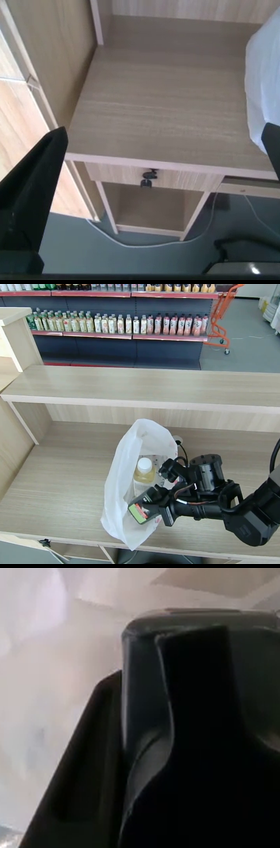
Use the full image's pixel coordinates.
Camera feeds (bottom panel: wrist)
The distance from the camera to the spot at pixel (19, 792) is sixteen centimetres.
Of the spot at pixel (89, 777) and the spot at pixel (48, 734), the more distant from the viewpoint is the spot at pixel (48, 734).
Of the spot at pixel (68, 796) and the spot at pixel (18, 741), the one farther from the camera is the spot at pixel (18, 741).
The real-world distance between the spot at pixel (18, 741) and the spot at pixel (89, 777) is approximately nine centimetres.
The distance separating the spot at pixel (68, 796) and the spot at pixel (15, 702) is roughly nine centimetres.
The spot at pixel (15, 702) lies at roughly eighteen centimetres from the camera.
